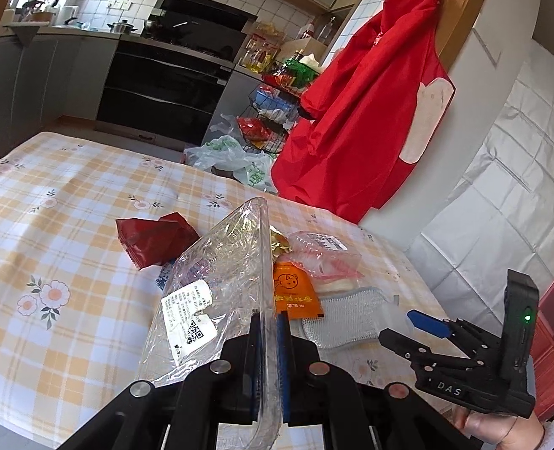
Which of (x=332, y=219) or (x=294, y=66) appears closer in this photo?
(x=332, y=219)

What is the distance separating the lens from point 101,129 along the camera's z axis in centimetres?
154.4

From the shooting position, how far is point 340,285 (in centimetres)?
40.1

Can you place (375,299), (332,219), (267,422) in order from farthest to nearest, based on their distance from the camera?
(332,219), (375,299), (267,422)

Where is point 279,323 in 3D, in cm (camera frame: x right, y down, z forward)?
(0.1, 4.0, 10.0)

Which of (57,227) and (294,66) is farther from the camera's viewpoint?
(294,66)

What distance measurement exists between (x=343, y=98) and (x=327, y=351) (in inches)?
22.07

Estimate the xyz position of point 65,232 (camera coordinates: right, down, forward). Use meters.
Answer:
(-0.286, 0.002, 0.267)

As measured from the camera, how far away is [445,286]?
816 mm

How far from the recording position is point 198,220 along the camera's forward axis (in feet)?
1.439

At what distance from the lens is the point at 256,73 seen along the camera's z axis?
162.9 centimetres

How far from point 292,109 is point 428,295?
1153 millimetres

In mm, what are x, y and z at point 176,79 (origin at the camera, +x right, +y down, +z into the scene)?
(-697, -1054, 1536)

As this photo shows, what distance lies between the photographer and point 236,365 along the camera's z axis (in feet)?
0.251

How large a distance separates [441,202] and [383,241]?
0.290 meters

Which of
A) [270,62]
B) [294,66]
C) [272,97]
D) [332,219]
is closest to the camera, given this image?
[332,219]

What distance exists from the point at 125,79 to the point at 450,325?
2.099 m

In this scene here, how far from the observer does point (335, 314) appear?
0.348 m

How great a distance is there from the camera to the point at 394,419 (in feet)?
0.166

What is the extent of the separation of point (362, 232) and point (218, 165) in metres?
0.768

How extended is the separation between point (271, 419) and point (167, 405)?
3.7cm

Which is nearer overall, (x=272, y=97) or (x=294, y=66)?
(x=294, y=66)

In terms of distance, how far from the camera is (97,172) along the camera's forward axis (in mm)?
407
